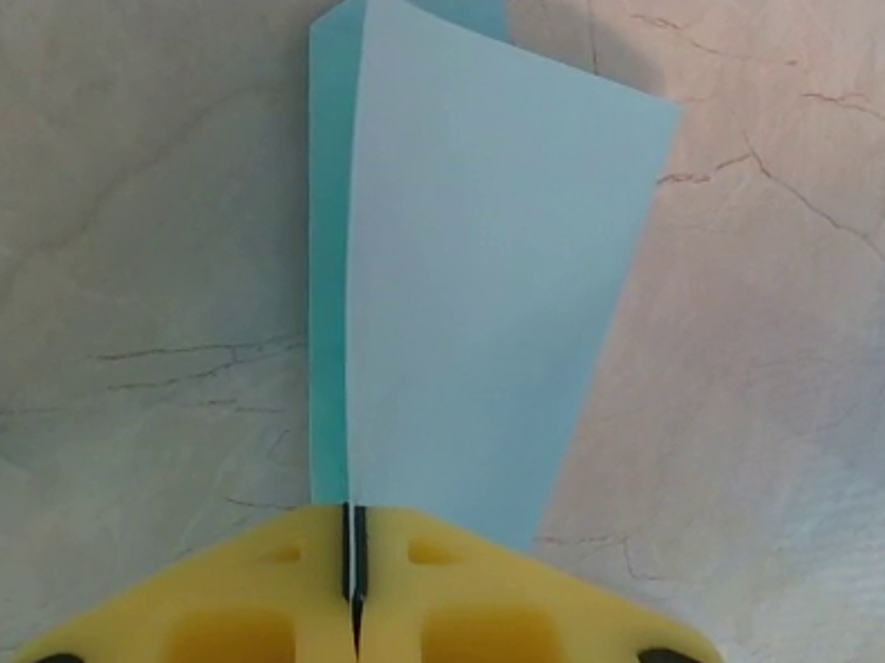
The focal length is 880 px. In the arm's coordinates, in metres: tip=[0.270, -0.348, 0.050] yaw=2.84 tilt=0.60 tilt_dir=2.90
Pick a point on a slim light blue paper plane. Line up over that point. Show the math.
Slim light blue paper plane: pixel (485, 173)
Going straight down, the gripper lands at: (222, 411)
Error right in the image ~ 0.041 m
Error up in the image ~ 0.026 m
Image right, in the arm's axes = (cos(yaw), sin(yaw)) = (cos(2.84), sin(2.84)) = (-0.955, 0.297)
Image up, in the arm's axes = (-sin(yaw), cos(yaw)) = (-0.297, -0.955)
Move = error right * image right + error up * image up = 0.041 * (-0.955, 0.297) + 0.026 * (-0.297, -0.955) = (-0.047, -0.013) m
New position = tip + move = (0.270, -0.348) + (-0.047, -0.013) = (0.223, -0.361) m
Length of the move = sqrt((-0.047)**2 + (-0.013)**2) = 0.049 m
Lined up before moving (within 0.02 m)? 0.049 >= 0.02, so no
